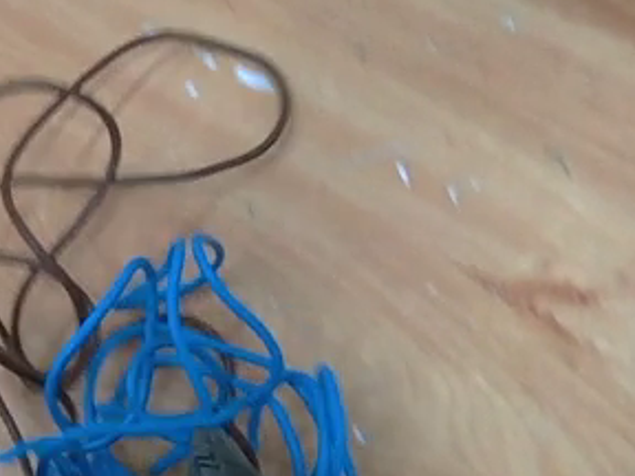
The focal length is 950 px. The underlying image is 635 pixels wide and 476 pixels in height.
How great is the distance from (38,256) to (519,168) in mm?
100

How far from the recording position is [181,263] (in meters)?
0.194

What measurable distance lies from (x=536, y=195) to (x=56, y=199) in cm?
9.9

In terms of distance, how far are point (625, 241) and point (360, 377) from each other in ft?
0.190

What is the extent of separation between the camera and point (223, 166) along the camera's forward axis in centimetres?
20.4

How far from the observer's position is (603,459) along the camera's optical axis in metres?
0.184

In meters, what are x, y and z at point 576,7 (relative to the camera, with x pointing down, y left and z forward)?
(-0.047, -0.052, 0.217)

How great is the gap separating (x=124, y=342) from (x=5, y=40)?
7.9 centimetres

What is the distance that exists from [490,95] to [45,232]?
0.097m

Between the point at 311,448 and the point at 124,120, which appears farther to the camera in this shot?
the point at 124,120

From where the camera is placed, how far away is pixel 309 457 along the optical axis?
0.183 m

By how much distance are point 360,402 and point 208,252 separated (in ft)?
0.143

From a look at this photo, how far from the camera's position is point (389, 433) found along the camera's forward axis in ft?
0.608

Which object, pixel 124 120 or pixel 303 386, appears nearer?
pixel 303 386

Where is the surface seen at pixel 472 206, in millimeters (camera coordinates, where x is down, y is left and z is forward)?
(-6, -30, 201)

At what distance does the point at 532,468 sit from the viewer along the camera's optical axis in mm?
183

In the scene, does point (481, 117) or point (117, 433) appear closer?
point (117, 433)

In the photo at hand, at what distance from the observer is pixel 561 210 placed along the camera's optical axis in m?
0.201

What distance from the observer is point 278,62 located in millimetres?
212

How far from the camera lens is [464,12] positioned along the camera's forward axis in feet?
0.710

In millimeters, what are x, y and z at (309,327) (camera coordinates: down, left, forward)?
(18, 2, 192)
